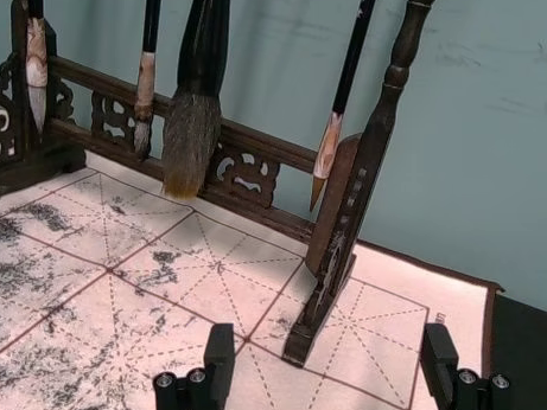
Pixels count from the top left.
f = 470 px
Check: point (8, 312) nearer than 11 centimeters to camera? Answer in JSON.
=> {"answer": false}
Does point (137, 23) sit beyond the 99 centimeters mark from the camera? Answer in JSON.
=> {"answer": false}
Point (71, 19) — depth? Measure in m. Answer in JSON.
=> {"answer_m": 0.433}
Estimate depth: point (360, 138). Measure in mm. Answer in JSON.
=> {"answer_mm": 255}
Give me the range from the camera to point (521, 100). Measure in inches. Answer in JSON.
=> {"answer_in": 12.7}
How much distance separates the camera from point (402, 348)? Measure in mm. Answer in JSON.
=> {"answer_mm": 296}
